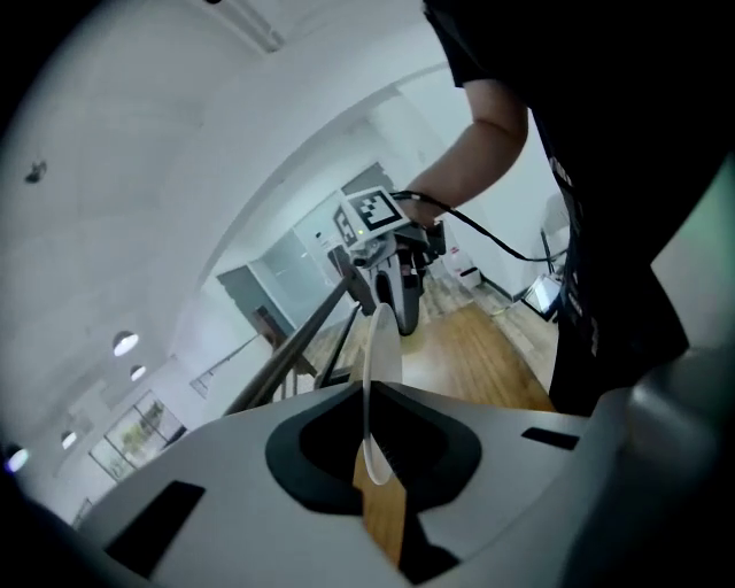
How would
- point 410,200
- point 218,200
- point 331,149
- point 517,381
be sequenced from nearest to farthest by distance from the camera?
point 410,200 < point 517,381 < point 218,200 < point 331,149

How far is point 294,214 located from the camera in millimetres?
3268

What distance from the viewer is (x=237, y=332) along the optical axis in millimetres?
2685

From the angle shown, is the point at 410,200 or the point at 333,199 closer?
the point at 410,200

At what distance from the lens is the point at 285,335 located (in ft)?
7.427

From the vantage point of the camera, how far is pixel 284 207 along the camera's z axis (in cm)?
318.9

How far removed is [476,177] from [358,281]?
146.9 centimetres

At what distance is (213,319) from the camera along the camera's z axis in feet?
8.512

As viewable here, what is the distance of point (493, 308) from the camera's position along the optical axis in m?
1.376

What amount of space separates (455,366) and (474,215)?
1.569 metres

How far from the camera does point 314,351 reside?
343.7cm

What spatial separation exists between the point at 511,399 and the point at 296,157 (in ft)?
6.624

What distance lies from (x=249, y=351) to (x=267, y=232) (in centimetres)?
273.8

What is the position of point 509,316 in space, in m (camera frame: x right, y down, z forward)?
(1.155, 0.172, 1.167)

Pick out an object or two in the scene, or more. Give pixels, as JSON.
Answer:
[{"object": "plate", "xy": [374, 378]}]

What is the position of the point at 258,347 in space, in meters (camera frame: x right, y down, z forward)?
(-1.390, 0.680, 1.999)

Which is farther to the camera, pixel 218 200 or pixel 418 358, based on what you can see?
pixel 218 200

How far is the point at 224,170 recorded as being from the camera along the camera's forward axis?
124.6 centimetres
